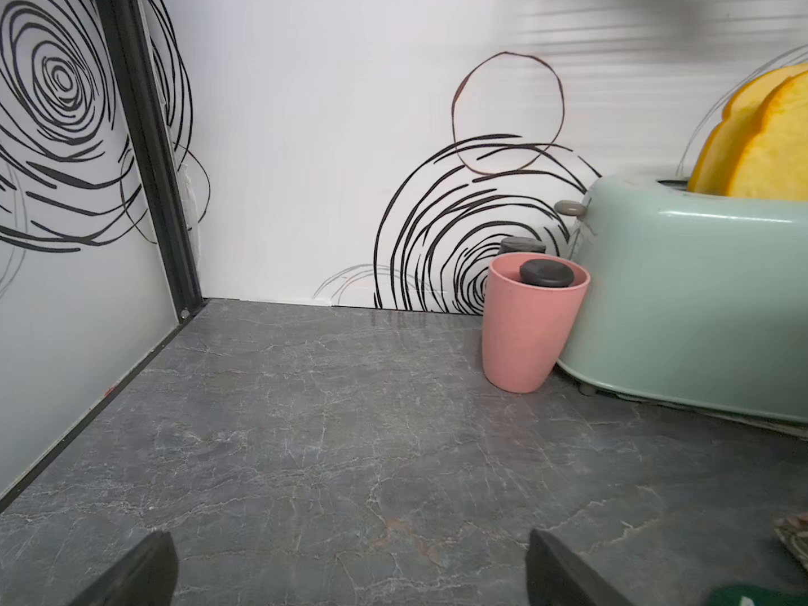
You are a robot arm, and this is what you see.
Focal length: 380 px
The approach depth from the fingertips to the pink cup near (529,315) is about 211 millimetres.
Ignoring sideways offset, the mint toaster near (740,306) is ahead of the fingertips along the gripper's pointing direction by 186 millimetres.
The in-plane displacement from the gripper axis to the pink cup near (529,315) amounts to 142 millimetres right and 39 millimetres down.
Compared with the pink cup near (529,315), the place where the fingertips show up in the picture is lower.
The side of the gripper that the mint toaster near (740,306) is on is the right.
